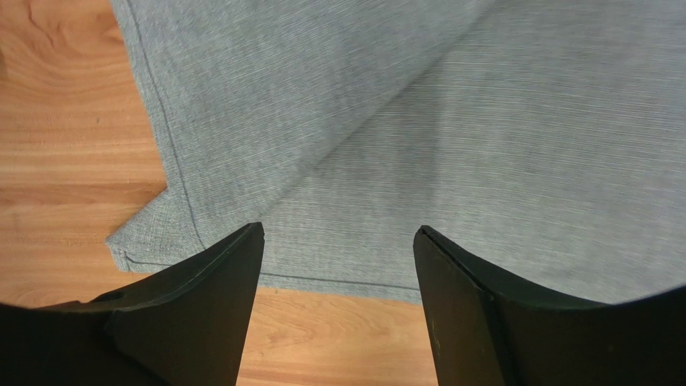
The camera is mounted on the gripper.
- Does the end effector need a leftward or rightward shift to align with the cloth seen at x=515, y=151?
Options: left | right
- right
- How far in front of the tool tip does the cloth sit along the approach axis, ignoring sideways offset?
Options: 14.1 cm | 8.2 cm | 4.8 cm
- 4.8 cm
